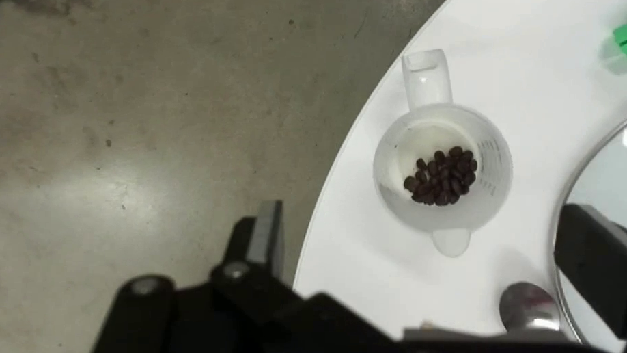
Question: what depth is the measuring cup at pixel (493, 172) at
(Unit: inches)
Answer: 14.5 in

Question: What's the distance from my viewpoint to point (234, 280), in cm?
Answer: 11.2 cm

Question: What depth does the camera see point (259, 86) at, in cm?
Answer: 116.4 cm

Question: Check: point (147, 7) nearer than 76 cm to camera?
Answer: No

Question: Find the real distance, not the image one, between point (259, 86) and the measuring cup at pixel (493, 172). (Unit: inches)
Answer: 33.9 in

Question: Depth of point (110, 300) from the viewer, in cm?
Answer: 129.9 cm

